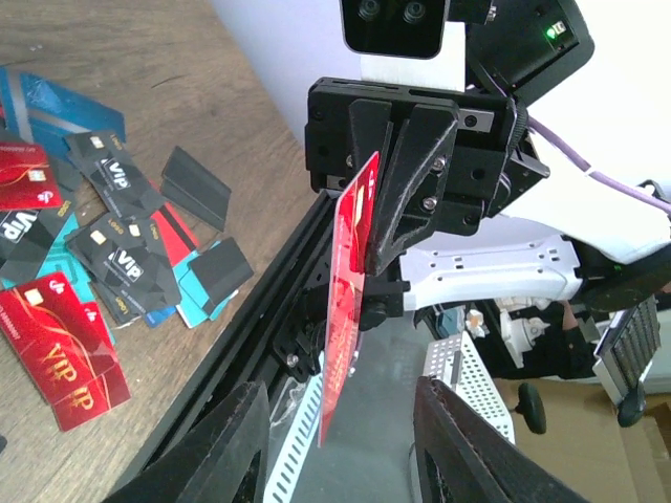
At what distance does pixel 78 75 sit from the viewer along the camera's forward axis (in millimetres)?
392

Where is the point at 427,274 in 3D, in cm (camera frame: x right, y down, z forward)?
(10.0, 2.2, 47.0)

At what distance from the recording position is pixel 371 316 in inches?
18.66

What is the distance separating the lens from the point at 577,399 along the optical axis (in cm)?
296.2

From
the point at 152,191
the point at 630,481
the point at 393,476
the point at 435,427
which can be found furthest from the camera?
the point at 630,481

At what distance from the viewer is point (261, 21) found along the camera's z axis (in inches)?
26.47

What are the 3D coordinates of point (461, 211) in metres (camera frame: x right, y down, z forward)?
(0.064, -0.023, 0.216)

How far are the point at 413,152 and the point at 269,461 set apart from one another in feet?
1.230

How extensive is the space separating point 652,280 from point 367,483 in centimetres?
41.9

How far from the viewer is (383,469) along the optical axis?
588mm

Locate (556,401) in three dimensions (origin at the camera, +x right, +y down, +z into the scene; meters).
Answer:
(1.594, 1.081, 2.996)

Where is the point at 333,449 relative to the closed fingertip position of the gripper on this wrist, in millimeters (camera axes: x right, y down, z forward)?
(-8, 211, 422)

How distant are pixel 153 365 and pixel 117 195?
0.160 meters

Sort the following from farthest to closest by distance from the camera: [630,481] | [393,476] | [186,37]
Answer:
[630,481] > [393,476] > [186,37]

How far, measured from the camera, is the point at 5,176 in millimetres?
303

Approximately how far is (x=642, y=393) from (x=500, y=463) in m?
1.033

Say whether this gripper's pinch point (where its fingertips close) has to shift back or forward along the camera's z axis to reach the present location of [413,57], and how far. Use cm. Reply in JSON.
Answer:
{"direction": "forward", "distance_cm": 8.1}

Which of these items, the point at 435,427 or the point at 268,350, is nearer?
the point at 435,427

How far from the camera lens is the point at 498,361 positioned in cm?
146.0

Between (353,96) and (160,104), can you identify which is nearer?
(353,96)

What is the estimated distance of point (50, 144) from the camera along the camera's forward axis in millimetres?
344

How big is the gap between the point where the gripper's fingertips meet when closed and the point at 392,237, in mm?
76

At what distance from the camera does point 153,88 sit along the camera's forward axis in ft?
1.537

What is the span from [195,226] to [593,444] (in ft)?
10.783

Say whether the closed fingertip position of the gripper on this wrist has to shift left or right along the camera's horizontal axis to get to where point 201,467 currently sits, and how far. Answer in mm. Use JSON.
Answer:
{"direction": "left", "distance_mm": 20}

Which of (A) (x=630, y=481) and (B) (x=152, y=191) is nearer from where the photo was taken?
(B) (x=152, y=191)

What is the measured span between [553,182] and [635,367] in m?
0.668
